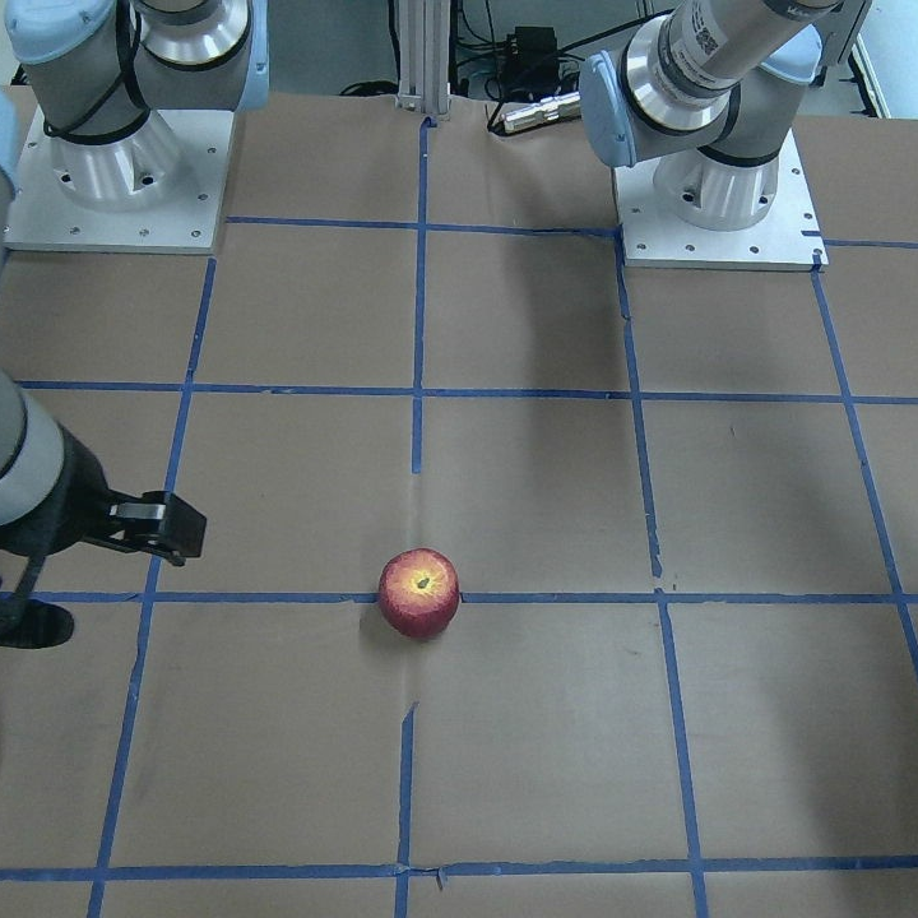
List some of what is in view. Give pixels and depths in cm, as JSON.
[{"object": "aluminium frame post", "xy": [423, 28], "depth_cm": 109.2}]
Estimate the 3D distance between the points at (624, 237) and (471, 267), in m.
0.192
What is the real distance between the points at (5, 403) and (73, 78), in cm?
66.4
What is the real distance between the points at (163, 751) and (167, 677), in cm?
6.5
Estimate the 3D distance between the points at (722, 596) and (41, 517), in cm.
62.3
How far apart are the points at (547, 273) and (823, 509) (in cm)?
41.5
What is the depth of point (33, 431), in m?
0.433
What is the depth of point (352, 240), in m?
1.081
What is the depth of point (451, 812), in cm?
75.8
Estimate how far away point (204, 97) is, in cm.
94.9
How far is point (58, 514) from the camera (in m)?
0.473
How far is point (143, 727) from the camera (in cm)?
77.6
